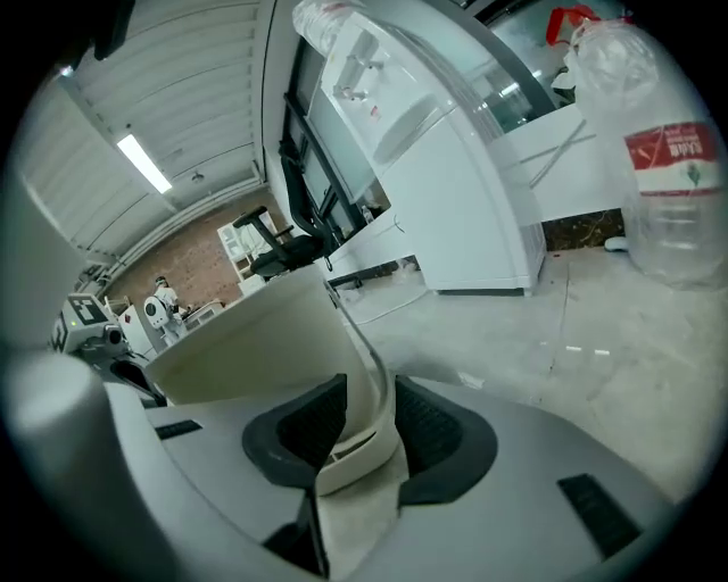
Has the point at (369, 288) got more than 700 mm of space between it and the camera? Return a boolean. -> true
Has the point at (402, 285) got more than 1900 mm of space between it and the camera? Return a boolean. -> false
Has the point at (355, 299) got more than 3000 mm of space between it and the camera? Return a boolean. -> false
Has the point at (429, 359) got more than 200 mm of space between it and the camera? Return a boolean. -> true
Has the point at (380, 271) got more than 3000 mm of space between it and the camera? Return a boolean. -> false
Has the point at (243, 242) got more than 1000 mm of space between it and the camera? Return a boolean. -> true
